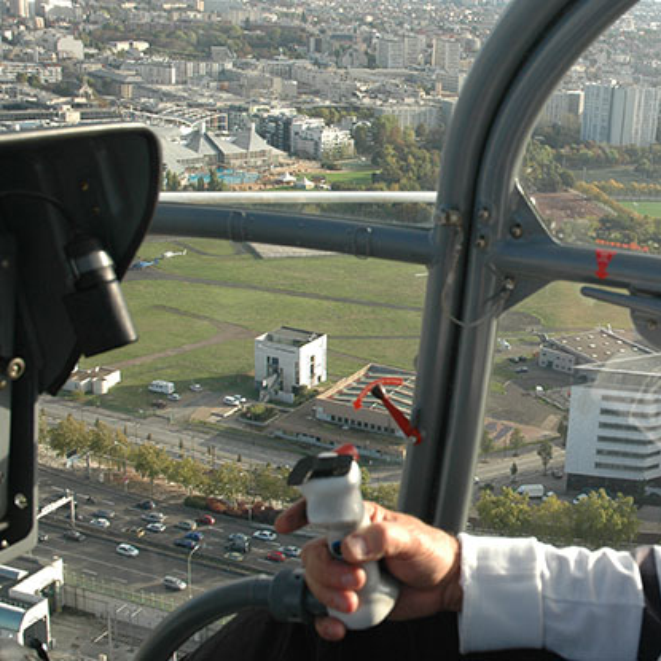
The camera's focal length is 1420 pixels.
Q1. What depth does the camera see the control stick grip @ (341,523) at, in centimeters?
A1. 108.3 centimeters

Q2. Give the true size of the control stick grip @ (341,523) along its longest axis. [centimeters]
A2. 13.5 centimeters

